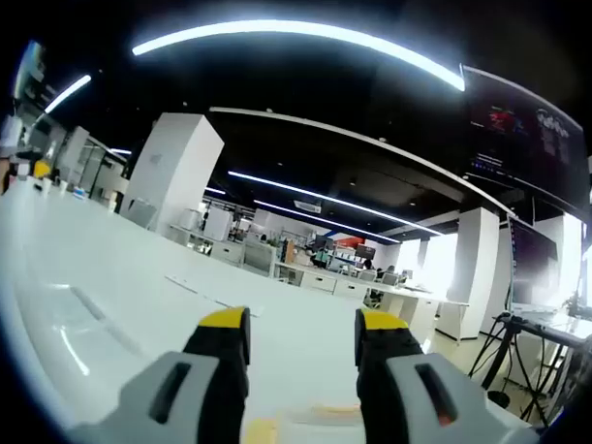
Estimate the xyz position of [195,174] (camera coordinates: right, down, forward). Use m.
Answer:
(-1.743, -0.808, 3.156)

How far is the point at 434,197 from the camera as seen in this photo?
3.498m

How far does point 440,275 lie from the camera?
157.32 inches

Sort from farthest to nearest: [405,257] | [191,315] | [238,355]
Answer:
[405,257] > [191,315] > [238,355]

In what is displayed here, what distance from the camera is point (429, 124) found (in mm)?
2030

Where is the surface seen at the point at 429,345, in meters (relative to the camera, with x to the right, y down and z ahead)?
(1.971, 1.853, 2.135)

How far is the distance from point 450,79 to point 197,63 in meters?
2.934

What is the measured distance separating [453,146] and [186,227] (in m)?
4.006

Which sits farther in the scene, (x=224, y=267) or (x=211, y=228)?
(x=211, y=228)

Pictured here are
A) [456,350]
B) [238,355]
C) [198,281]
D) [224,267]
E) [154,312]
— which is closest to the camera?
[238,355]

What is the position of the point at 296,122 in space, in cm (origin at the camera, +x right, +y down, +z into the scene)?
(0.6, -148.5, 280.0)

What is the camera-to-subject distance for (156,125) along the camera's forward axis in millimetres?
2796

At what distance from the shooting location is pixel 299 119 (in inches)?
100.76

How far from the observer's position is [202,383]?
0.044 meters

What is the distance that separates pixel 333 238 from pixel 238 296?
4651mm

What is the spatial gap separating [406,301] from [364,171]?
7.838 ft

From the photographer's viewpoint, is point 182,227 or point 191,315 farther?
point 182,227

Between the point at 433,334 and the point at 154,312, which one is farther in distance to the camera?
the point at 433,334

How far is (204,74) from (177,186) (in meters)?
1.757

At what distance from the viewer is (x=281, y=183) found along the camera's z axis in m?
4.952

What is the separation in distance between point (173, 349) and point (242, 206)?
5.282 m

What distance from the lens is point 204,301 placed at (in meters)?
0.433

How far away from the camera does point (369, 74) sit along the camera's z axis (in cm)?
170.4
